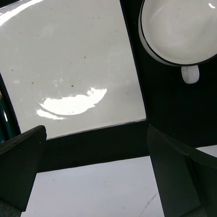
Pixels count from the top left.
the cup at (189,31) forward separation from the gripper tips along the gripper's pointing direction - 15 centimetres
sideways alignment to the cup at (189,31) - 12 centimetres to the right
